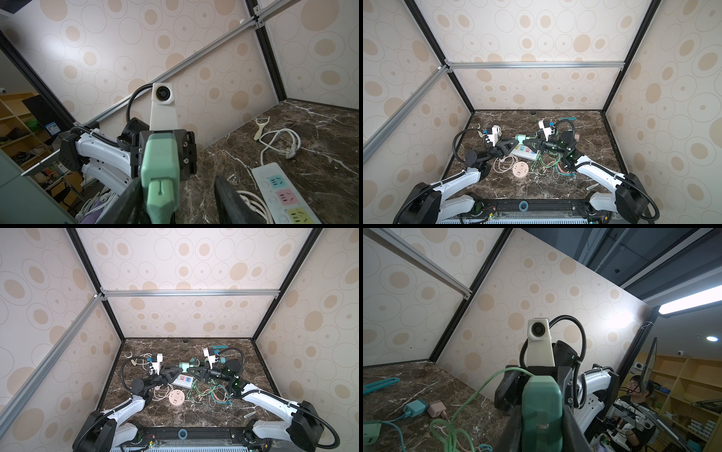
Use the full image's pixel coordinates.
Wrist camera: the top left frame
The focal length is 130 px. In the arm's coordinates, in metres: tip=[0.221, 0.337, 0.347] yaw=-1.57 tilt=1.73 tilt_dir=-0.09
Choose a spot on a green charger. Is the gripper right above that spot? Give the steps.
Green charger: at (159, 155)
Where the gripper would land: (177, 182)
Error right in the picture ≈ -0.001 m
Error up in the picture ≈ 0.002 m
Picture right, in the arm's axes = (cos(yaw), sin(yaw)) = (cos(-1.57), sin(-1.57)) = (0.001, -1.000)
Picture up, in the arm's axes = (-sin(yaw), cos(yaw)) = (1.000, 0.001)
Move = error right × picture right + error up × picture up = -0.001 × (0.001, -1.000) + 0.002 × (1.000, 0.001) = (0.002, 0.001) m
Target = tip + move = (0.221, 0.337) + (0.002, 0.001) = (0.223, 0.338) m
Length of the move = √(0.002² + 0.001²) = 0.002 m
Lined up (within 0.02 m)? 0.002 < 0.02, so yes
